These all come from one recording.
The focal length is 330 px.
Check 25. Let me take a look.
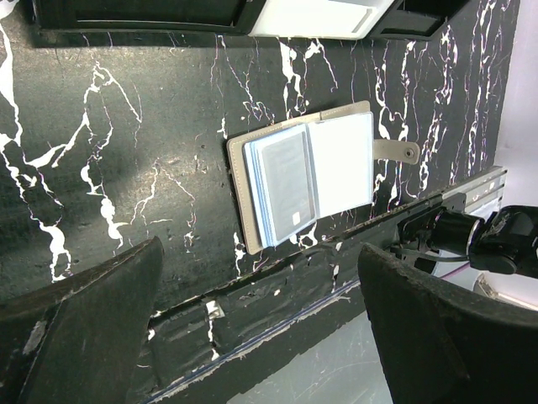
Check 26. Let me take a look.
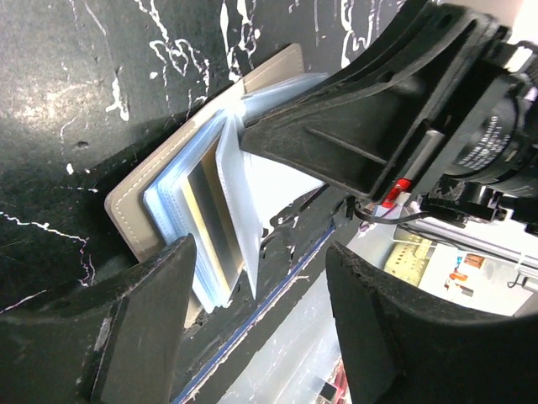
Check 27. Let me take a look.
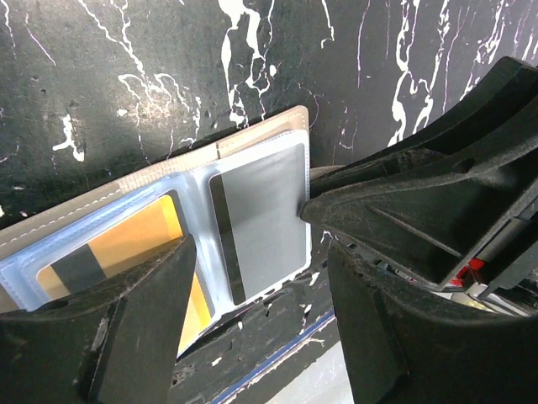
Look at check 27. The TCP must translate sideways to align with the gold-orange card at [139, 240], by two inches left.
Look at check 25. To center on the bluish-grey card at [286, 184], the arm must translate right.
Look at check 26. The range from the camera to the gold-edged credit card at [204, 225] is six inches.
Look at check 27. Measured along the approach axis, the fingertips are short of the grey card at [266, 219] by one inch.
